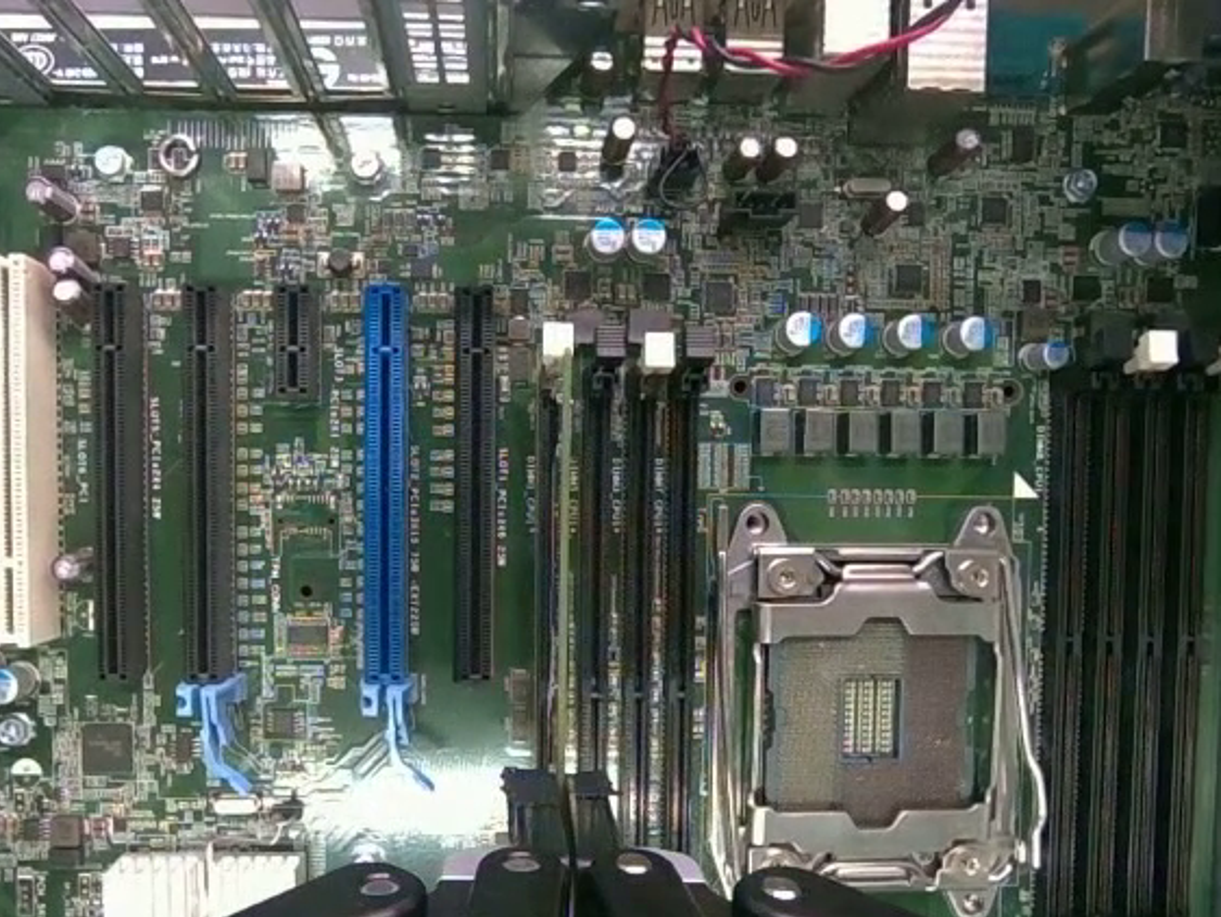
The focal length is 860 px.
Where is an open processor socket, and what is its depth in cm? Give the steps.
Position in the image: (870, 696)
Edge pixels: (716, 707), (1026, 713)
Span in pixels = √((1026 − 716)² + (713 − 707)²) = 310 px
Actual span ≈ 7.6 cm
Distance from the camera = focal length × actual span ÷ span in pixels = 860 × 7.6 ÷ 310 = 21.1 cm
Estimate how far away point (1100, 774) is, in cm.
20.7
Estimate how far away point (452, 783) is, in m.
0.204
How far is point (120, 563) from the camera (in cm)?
19.3
